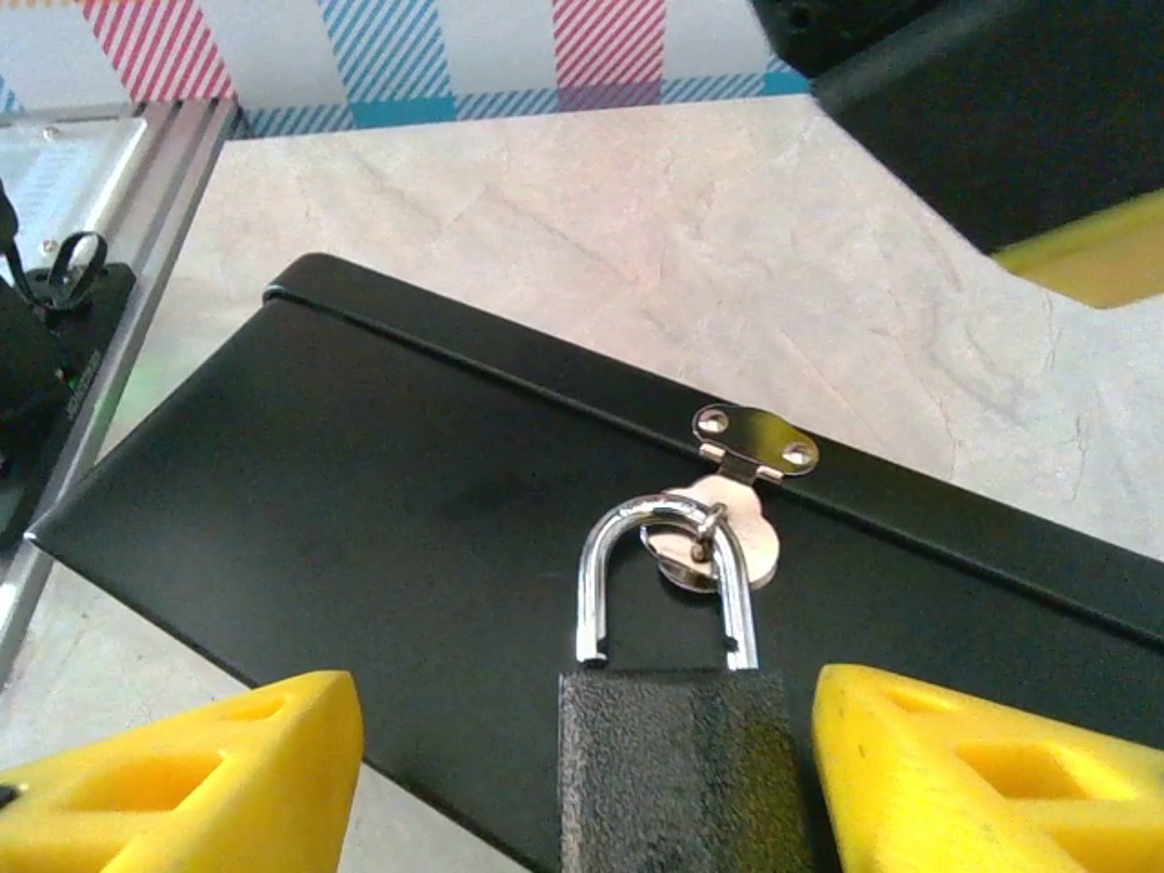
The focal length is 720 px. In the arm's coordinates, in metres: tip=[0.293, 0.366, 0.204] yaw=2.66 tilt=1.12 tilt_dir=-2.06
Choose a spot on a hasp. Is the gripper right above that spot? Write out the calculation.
Hasp: pixel (755, 439)
Spot straight below the gripper: (585, 709)
Error right in the image ≈ 0.031 m
Error up in the image ≈ 0.050 m
Image right, in the arm's axes = (cos(yaw), sin(yaw)) = (cos(2.66), sin(2.66)) = (-0.886, 0.463)
Image up, in the arm's axes = (-sin(yaw), cos(yaw)) = (-0.463, -0.886)
Move = error right × image right + error up × image up = 0.031 × (-0.886, 0.463) + 0.050 × (-0.463, -0.886) = (-0.051, -0.030) m
Target = tip + move = (0.293, 0.366) + (-0.051, -0.030) = (0.242, 0.336) m
Length of the move = √((-0.051)² + (-0.030)²) = 0.059 m
Lined up (within 0.02 m)? 0.059 ≥ 0.02, so no
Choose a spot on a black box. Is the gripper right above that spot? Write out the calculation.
Black box: pixel (366, 473)
Spot straight below the gripper: (585, 709)
Error right in the image ≈ -0.041 m
Error up in the image ≈ 0.048 m
Image right, in the arm's axes = (cos(yaw), sin(yaw)) = (cos(2.66), sin(2.66)) = (-0.886, 0.463)
Image up, in the arm's axes = (-sin(yaw), cos(yaw)) = (-0.463, -0.886)
Move = error right × image right + error up × image up = -0.041 × (-0.886, 0.463) + 0.048 × (-0.463, -0.886) = (0.014, -0.062) m
Target = tip + move = (0.293, 0.366) + (0.014, -0.062) = (0.307, 0.304) m
Length of the move = √(0.014² + (-0.062)²) = 0.064 m
Lined up (within 0.02 m)? 0.064 ≥ 0.02, so no
